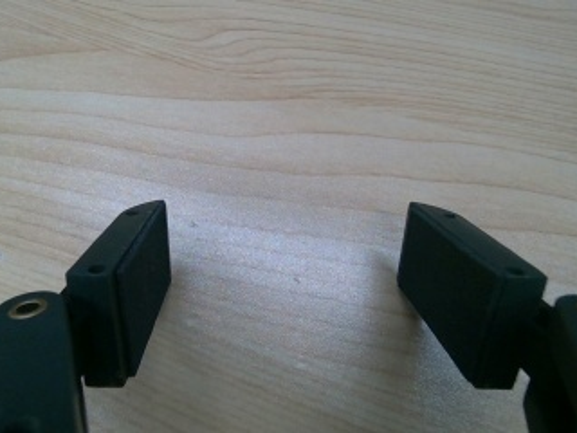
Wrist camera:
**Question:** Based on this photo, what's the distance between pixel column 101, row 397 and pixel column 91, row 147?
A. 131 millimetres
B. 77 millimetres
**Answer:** B

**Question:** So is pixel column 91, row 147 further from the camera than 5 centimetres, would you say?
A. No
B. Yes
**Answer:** B

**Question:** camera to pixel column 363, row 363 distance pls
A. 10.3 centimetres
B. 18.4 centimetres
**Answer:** A

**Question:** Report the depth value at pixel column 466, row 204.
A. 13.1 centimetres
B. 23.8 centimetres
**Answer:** A

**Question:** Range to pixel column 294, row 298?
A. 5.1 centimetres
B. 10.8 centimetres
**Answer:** B

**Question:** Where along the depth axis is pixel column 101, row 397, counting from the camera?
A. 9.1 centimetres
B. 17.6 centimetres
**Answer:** A

